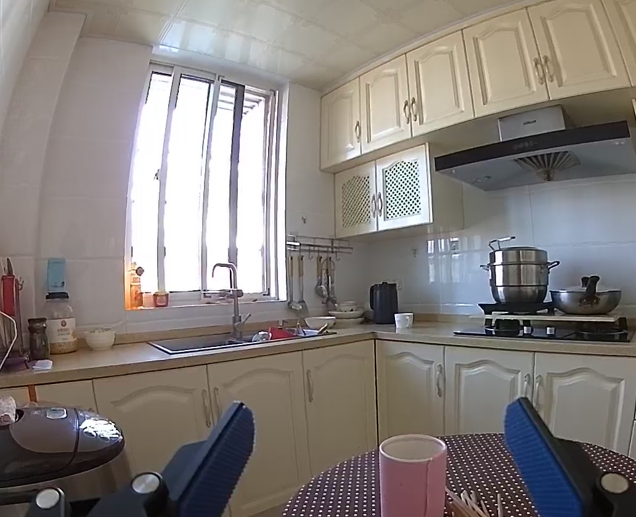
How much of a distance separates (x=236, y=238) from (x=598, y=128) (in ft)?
6.417

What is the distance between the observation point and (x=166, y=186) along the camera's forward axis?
1985mm

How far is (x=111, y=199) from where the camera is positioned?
1683mm

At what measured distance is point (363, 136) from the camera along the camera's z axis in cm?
222.0

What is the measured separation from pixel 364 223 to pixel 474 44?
1267 mm

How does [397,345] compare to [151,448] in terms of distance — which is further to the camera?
[397,345]

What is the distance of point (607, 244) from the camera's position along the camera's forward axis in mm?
1411

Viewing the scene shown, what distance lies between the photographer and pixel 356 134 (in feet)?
7.470

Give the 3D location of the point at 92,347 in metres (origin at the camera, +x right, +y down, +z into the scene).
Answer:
(-1.006, 0.346, 1.423)

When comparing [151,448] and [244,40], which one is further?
[244,40]

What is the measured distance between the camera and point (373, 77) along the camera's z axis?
215.9cm

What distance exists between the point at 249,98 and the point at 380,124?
0.947 metres

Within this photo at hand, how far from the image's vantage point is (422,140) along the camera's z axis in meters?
1.930

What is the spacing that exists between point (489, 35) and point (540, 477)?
6.542ft

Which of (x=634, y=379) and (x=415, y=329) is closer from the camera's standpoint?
(x=634, y=379)

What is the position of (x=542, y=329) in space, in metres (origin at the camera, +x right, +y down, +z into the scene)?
(0.885, 0.269, 1.292)

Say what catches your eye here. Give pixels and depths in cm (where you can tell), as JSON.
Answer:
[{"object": "cup", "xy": [412, 485], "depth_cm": 35.9}, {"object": "dark rice cooker", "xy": [39, 448]}]

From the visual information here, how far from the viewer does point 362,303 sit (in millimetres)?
2587
